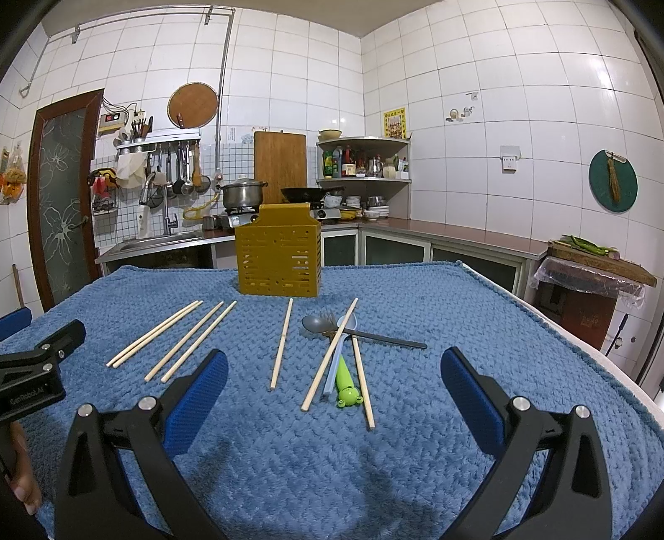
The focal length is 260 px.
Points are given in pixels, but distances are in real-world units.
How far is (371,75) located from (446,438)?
268.6 cm

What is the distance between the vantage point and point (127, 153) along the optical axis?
3.568 ft

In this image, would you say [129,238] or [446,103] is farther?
[446,103]

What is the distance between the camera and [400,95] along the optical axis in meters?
1.761

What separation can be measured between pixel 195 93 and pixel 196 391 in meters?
1.973

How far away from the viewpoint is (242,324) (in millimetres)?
362

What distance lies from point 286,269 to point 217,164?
147.8 centimetres

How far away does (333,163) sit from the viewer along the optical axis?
1.962 m

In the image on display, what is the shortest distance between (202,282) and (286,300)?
23.0 cm

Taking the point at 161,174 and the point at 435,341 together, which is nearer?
the point at 435,341

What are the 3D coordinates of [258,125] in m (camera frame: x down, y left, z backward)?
(-1.070, 0.544, -1.649)

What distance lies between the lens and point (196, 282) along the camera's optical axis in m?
0.533

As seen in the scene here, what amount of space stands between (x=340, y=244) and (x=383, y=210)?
65.3cm

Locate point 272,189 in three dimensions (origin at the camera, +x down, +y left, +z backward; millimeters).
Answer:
(-598, 440, -1811)

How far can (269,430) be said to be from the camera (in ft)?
0.597

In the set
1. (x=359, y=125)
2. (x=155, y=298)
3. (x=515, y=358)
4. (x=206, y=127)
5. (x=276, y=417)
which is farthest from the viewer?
(x=359, y=125)

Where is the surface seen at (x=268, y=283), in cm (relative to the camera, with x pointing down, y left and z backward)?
(2.4, 11.7, -46.6)

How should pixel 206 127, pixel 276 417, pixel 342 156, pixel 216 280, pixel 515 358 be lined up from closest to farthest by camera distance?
pixel 276 417 < pixel 515 358 < pixel 216 280 < pixel 206 127 < pixel 342 156

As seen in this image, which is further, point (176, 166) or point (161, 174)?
point (176, 166)

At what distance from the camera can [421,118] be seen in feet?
5.451

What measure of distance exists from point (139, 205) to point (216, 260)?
78.6 centimetres

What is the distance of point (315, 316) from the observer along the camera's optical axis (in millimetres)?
346

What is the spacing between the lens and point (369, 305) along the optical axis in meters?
0.429
